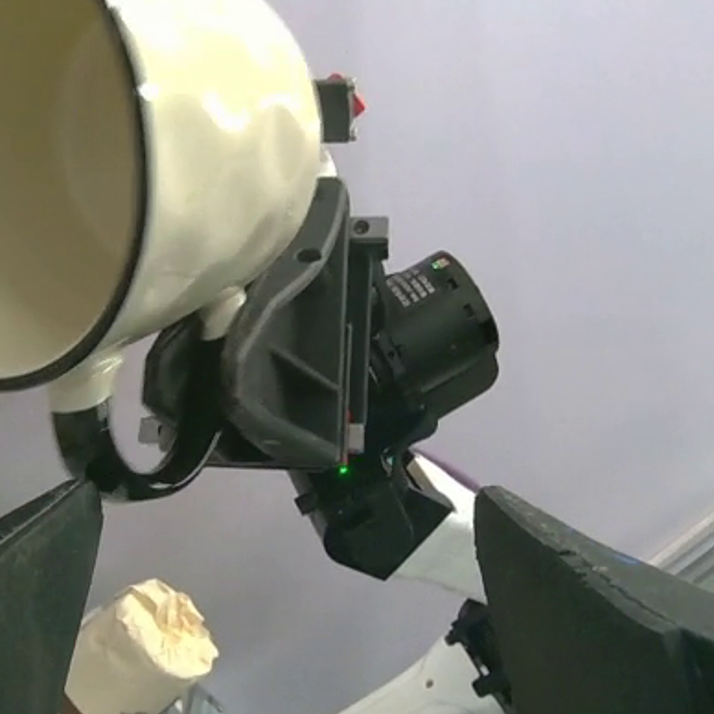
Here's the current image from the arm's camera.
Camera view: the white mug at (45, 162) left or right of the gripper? left
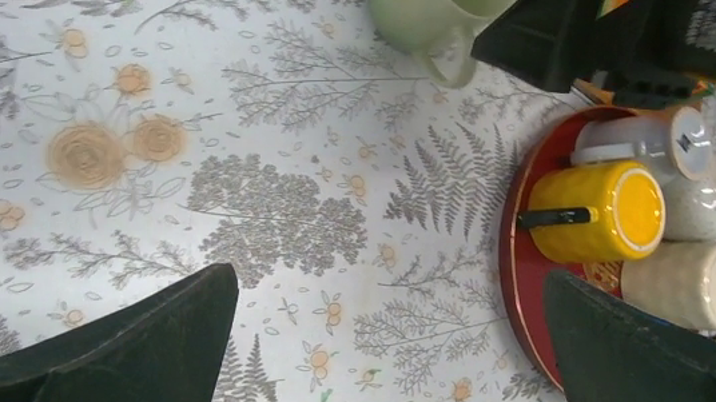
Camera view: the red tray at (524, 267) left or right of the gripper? right
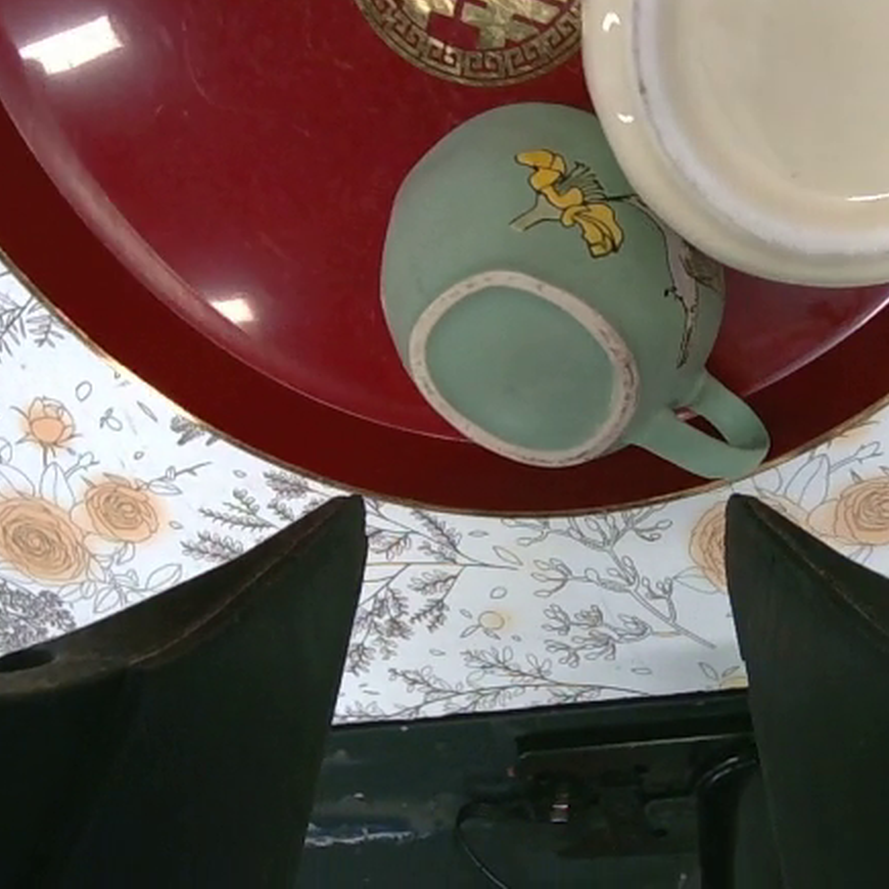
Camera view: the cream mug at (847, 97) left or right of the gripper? right
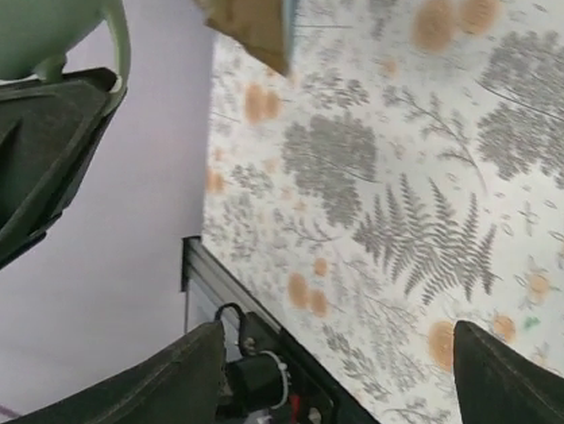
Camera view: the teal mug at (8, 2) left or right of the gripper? left
